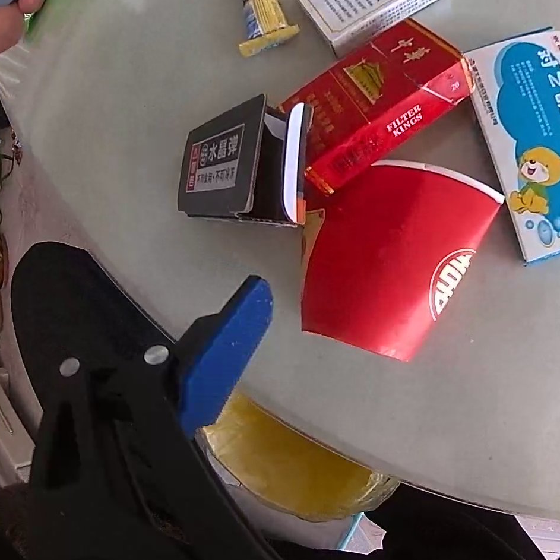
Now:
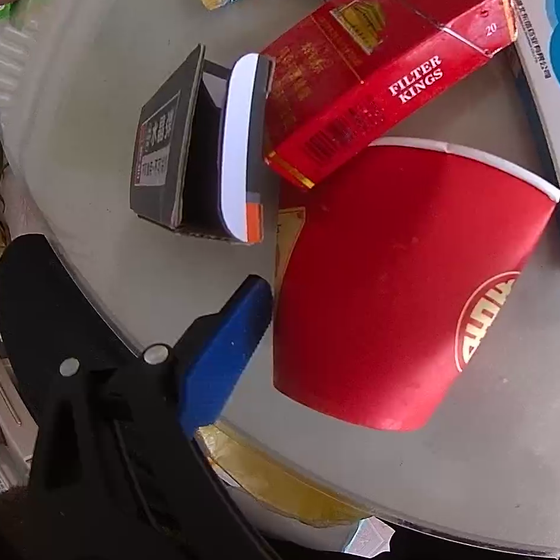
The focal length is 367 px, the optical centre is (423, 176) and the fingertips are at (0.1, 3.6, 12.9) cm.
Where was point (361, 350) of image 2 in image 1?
[367, 296]
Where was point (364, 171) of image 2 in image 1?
[367, 182]
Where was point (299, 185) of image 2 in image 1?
[324, 191]
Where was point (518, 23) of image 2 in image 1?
[474, 84]
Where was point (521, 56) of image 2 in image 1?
[476, 109]
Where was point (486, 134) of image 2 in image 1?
[453, 158]
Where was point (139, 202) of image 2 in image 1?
[192, 203]
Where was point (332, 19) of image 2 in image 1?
[346, 75]
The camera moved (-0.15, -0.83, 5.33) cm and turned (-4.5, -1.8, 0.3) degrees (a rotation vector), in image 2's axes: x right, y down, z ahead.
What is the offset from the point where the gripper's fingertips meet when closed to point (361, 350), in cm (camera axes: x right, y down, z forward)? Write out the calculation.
Match in image 1: (367, 296)
Lens distortion: too large to triangulate
Depth by eye ≈ 8.6 cm
Right of the camera ≈ -1.6 cm
Down from the camera ≈ 4.5 cm
From the fingertips = (right, down, depth) - fingertips = (-1.6, 4.5, 8.6) - (0.1, 3.6, 12.9) = (-1.7, 0.9, -4.3) cm
Would the fingertips close on that exact spot? maybe
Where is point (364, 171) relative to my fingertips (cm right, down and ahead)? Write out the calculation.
Match in image 1: (367, 182)
Lens distortion: too large to triangulate
Depth by eye ≈ 11.0 cm
Right of the camera = (x - centre x) × depth / focal length = (364 - 423) × 11.0 / 367 = -1.8 cm
Down from the camera = (y - centre y) × depth / focal length = (171 - 176) × 11.0 / 367 = -0.1 cm
From the fingertips = (right, down, depth) - fingertips = (-1.8, -0.1, 11.0) - (0.1, 3.6, 12.9) = (-1.9, -3.7, -1.9) cm
Would the fingertips close on that exact spot? no
